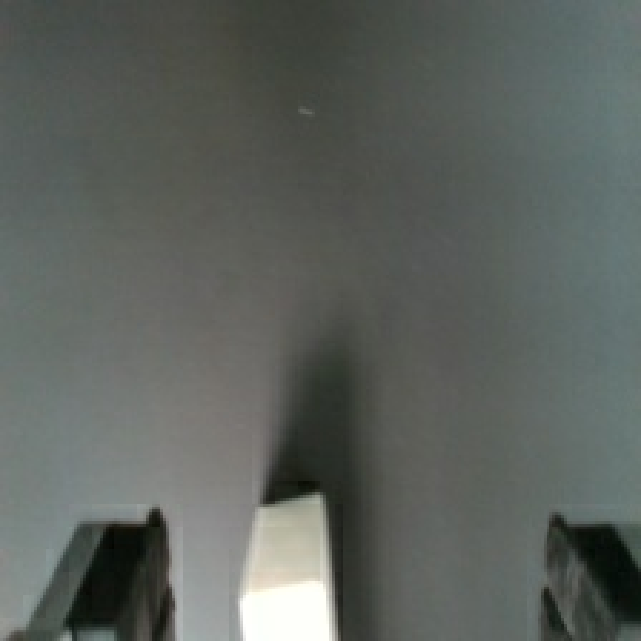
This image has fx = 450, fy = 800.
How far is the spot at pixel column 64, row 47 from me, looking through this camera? 5.2 in
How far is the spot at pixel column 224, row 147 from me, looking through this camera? 5.3 in
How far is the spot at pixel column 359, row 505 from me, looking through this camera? 5.7 in
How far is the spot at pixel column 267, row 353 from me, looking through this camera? 5.6 in
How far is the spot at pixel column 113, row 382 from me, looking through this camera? 5.6 in
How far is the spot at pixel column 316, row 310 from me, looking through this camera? 5.5 in
